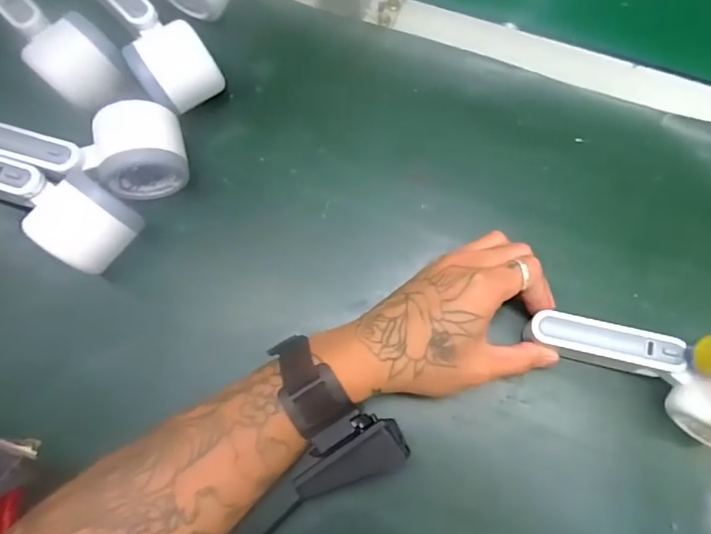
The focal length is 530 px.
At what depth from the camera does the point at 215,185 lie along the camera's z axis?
1.410 ft

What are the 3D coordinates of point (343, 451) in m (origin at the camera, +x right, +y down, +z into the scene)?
(-0.006, 0.114, 0.330)

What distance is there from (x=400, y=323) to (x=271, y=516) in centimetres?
15.1

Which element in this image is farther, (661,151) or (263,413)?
(661,151)

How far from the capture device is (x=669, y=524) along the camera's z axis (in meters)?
0.337

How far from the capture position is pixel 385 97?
428mm

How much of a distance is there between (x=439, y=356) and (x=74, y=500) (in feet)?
0.708

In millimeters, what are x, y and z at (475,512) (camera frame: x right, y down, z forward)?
(82, 167, 353)

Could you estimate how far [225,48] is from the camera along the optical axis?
450 mm

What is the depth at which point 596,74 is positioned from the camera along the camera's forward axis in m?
0.417

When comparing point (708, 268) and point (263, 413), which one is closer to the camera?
point (263, 413)

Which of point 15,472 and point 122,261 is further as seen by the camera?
point 15,472

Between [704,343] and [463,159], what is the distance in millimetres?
215

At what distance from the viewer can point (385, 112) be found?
0.426 m

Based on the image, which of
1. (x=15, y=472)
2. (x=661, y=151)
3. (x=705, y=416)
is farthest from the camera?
(x=15, y=472)

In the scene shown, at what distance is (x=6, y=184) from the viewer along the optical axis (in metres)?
0.379

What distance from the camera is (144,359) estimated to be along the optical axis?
0.419 metres

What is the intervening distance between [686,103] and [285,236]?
0.343m

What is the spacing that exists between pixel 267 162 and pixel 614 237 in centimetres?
28.0

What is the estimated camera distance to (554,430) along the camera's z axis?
35.8 centimetres

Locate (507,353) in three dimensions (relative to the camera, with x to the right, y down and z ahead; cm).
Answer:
(10.0, 5.7, 33.5)

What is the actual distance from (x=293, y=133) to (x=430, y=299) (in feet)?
0.646

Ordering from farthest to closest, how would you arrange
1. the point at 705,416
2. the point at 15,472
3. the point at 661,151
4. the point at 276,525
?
1. the point at 15,472
2. the point at 661,151
3. the point at 276,525
4. the point at 705,416
